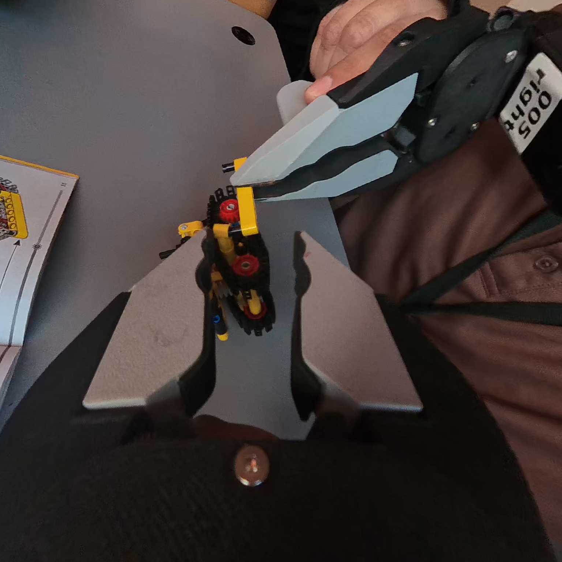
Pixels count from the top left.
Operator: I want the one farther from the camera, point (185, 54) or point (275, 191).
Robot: point (185, 54)
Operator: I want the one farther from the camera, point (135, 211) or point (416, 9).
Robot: point (135, 211)
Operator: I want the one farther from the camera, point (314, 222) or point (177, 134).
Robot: point (314, 222)
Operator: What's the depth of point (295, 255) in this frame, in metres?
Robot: 0.127
